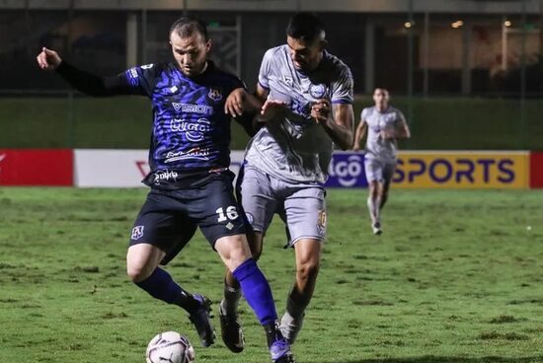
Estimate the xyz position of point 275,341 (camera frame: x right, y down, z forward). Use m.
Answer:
(0.03, 0.94, 16.80)

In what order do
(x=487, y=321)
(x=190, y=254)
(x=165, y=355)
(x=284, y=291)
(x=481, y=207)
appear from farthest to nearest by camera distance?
(x=481, y=207)
(x=190, y=254)
(x=284, y=291)
(x=487, y=321)
(x=165, y=355)

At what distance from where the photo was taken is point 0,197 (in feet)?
179

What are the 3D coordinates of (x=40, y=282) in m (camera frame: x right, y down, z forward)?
(-2.19, 0.96, 27.20)

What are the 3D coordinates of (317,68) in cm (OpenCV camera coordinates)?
(29, -70, 1781)

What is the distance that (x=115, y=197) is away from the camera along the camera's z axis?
56.1 m

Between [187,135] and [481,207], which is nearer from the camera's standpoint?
[187,135]

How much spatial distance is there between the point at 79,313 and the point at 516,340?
429 centimetres

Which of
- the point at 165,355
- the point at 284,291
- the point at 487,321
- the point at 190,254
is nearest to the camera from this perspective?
the point at 165,355

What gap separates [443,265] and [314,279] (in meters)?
13.9

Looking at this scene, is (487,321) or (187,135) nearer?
(187,135)

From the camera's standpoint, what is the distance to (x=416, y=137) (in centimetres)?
7457

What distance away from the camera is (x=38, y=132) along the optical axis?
251 ft

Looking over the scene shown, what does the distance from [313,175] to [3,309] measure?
18.3 ft

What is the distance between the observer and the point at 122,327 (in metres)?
20.9

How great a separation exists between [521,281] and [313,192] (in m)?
10.6

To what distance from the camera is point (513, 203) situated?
178 feet

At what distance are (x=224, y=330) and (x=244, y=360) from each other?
231 mm

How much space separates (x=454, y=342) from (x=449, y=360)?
169 centimetres

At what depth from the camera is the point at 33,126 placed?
74.4m

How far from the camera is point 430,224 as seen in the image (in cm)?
4357

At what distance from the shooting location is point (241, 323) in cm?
2164
